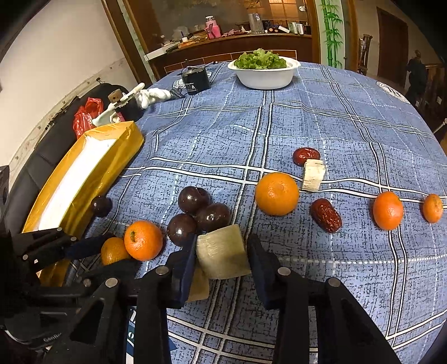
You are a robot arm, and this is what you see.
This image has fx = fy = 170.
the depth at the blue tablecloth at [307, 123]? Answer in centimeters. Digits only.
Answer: 20.1
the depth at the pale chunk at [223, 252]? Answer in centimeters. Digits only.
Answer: 10.1
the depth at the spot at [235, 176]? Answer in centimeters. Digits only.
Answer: 17.0
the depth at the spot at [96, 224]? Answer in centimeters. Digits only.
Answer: 18.3
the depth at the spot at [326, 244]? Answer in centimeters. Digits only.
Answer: 11.5
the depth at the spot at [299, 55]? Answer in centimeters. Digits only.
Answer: 68.2
